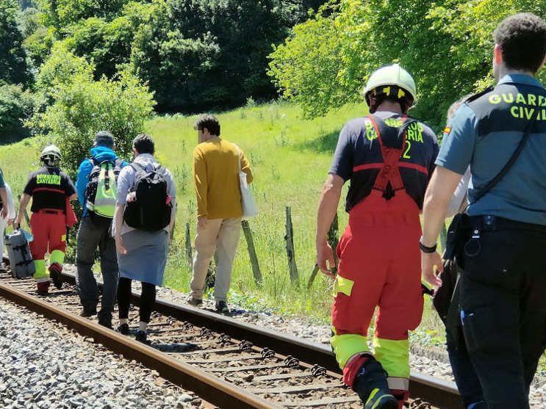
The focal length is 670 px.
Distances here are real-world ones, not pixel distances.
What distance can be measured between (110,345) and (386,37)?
26053mm

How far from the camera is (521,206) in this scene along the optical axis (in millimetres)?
3010

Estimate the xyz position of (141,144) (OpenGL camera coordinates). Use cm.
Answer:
(-141, 64, -715)

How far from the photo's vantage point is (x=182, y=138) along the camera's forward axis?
43361mm

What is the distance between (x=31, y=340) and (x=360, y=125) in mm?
4597

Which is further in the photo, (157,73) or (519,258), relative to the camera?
(157,73)

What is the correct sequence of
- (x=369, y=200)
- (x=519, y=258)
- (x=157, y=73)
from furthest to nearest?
(x=157, y=73) > (x=369, y=200) > (x=519, y=258)

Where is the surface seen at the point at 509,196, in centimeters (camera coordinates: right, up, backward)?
(107, 4, -303)

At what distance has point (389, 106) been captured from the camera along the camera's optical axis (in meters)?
4.28

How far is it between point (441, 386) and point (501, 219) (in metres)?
2.01

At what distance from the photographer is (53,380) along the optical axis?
534 centimetres

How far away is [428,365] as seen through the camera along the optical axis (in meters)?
5.83

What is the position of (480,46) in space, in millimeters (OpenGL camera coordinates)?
(7157, 5458, -23241)

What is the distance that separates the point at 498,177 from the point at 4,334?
6.03 metres

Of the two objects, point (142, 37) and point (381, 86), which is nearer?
point (381, 86)

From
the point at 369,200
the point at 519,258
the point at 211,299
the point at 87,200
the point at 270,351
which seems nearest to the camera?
the point at 519,258

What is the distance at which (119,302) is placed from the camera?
742cm

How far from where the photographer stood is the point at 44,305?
8.64 metres

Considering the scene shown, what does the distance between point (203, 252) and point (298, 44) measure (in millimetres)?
36383

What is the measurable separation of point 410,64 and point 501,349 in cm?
2602

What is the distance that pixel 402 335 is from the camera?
13.5ft

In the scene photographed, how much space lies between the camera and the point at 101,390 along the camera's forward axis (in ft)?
16.6

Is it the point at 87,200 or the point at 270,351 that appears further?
the point at 87,200
